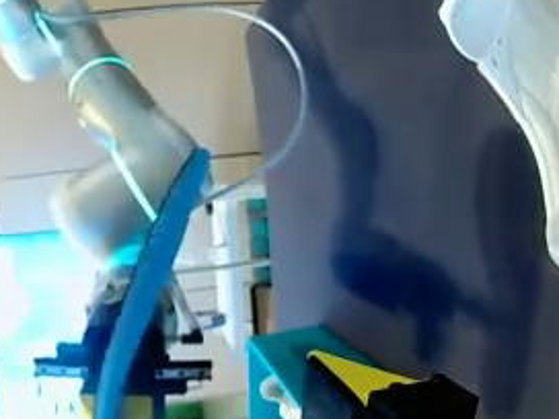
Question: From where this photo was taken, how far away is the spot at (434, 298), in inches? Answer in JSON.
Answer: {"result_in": 17.9}

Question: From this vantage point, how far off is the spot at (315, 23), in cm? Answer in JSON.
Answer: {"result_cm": 65.3}

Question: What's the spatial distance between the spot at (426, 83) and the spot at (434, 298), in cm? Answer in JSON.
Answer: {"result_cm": 22.5}

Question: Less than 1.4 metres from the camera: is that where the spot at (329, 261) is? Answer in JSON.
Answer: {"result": true}

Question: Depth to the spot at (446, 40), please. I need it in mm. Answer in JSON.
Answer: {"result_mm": 382}

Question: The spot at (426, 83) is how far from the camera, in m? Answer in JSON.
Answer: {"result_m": 0.429}

